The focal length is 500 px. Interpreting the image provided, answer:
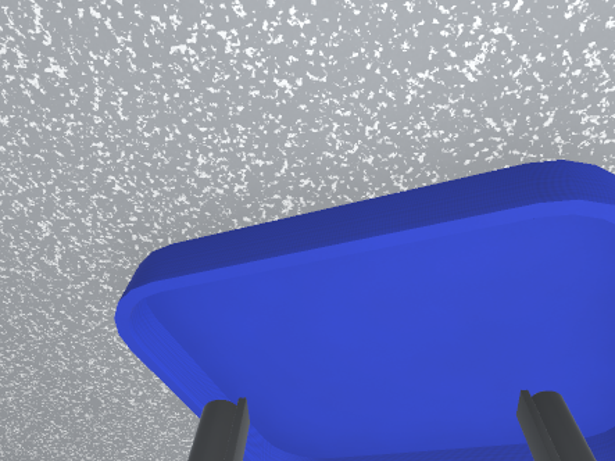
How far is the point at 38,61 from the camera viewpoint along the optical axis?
0.114 metres

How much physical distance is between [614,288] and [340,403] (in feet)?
0.331

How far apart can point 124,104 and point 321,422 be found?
137mm

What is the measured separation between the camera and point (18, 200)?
0.469ft

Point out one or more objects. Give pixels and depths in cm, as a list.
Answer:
- tray (418, 325): 14.9 cm

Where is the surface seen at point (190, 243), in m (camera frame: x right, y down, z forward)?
(-0.032, 0.004, 0.141)

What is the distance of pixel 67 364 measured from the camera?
19.7 centimetres

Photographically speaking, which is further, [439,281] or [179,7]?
[439,281]

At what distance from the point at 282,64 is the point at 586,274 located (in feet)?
0.304

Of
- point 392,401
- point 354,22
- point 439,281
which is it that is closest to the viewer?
point 354,22

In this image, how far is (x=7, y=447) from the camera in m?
0.257

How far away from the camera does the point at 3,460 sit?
268 millimetres

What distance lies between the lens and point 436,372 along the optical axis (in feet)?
0.537

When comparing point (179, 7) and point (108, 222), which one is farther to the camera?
point (108, 222)

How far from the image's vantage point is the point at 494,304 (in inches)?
5.45

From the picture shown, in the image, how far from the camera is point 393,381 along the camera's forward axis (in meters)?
0.170

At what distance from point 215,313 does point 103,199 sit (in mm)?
47

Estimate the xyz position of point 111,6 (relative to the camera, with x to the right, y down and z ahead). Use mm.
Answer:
(-38, -44, 103)
